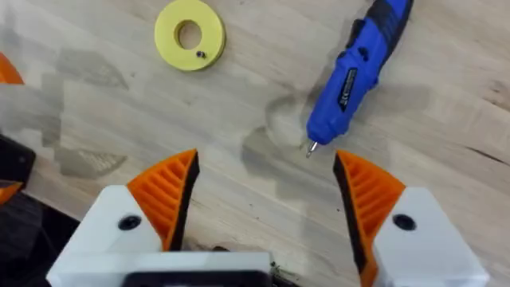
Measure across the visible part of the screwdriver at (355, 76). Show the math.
True size ~ 5.1 cm
Endpoints: (336, 66), (374, 86)
Size in pixels = sqrt((374 - 336)**2 + (86 - 66)**2) = 43 px
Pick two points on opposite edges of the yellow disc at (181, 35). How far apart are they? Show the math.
True size ~ 9.1 cm
Endpoints: (154, 35), (225, 35)
Size in pixels = 225 - 154 = 71 px
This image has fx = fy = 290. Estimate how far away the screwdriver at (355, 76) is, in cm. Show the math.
Depth = focal length * true size / size in pixels = 290 * 5.1 / 43 = 34.4 cm
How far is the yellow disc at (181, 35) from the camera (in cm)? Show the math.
Depth = focal length * true size / size in pixels = 290 * 9.1 / 71 = 37.2 cm
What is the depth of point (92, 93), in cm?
41.1
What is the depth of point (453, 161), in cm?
37.9
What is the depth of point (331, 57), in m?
0.37
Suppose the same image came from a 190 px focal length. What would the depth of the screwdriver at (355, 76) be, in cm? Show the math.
Depth = focal length * true size / size in pixels = 190 * 5.1 / 43 = 22.5 cm
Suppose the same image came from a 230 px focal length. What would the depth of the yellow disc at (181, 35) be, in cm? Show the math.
Depth = focal length * true size / size in pixels = 230 * 9.1 / 71 = 29.5 cm
